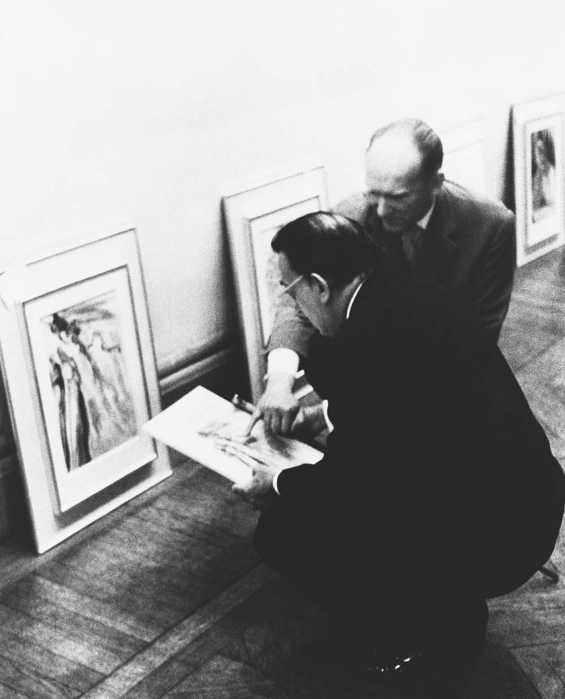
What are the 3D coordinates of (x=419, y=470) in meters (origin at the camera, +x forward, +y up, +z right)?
(2.04, -0.26, 0.30)

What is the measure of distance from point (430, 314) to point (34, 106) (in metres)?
1.41

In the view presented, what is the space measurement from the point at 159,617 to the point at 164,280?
3.96ft

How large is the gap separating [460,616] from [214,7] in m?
2.14

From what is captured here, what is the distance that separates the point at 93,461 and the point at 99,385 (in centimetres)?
25

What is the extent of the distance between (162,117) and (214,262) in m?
0.59

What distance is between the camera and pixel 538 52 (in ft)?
17.1

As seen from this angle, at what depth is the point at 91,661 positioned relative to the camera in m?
2.47

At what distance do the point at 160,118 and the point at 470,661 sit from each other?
1940 millimetres

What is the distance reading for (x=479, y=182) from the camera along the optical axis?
15.8 feet

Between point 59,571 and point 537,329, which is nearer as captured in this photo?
point 59,571

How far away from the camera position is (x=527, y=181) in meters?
5.18

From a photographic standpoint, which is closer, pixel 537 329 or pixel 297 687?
pixel 297 687

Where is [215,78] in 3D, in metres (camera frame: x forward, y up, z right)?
(3.28, 0.95, -0.24)

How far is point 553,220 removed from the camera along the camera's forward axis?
5465 mm

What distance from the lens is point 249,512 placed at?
312 cm

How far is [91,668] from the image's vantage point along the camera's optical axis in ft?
8.01

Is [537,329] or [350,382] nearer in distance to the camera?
[350,382]

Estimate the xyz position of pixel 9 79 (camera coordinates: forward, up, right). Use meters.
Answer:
(2.62, 0.76, -0.76)

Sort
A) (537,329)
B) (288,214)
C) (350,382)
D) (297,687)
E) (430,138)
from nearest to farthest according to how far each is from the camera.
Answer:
(350,382)
(297,687)
(430,138)
(288,214)
(537,329)

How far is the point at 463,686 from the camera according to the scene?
7.67 feet

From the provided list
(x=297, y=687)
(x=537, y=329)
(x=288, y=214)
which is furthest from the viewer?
(x=537, y=329)

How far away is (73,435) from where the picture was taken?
295cm
